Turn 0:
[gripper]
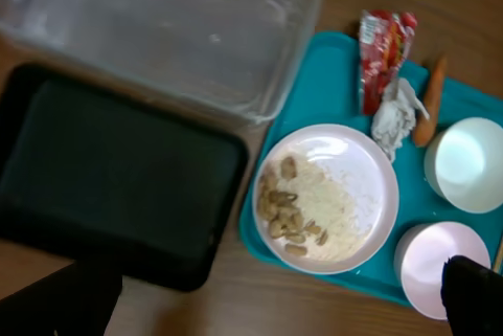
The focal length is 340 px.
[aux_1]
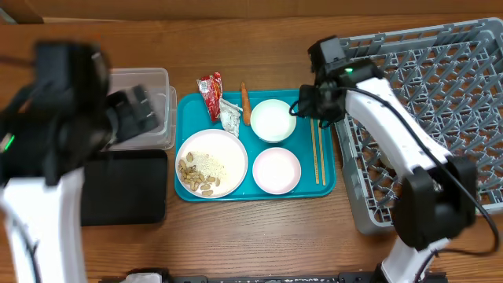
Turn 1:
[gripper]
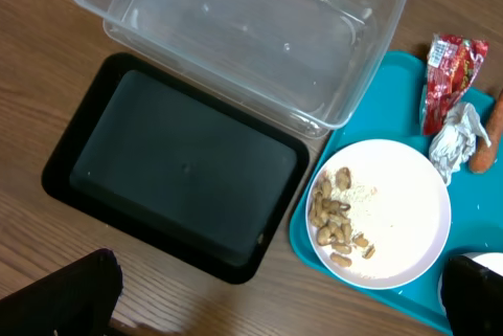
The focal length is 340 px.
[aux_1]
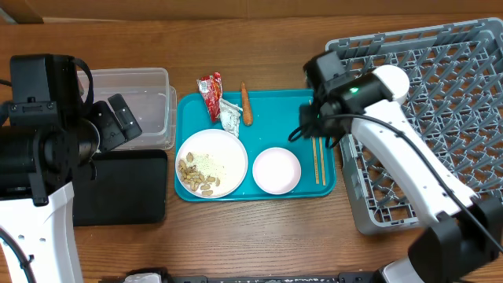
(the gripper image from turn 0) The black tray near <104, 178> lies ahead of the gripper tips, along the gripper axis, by 0.27 m.
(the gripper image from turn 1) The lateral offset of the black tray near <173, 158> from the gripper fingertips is 0.14 m to the left.
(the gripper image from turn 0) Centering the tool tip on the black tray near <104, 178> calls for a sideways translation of 0.21 m to the left.
